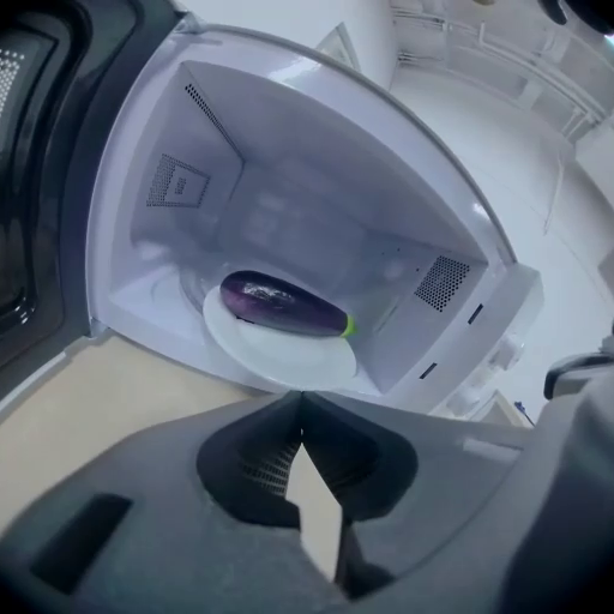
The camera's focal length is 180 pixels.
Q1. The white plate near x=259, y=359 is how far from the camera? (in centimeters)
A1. 13 cm

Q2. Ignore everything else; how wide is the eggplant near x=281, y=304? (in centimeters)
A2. 4 cm

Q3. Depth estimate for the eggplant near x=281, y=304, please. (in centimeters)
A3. 15 cm

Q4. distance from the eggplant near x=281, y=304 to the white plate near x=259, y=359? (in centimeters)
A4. 5 cm

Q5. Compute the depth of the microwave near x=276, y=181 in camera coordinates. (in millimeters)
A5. 290 mm

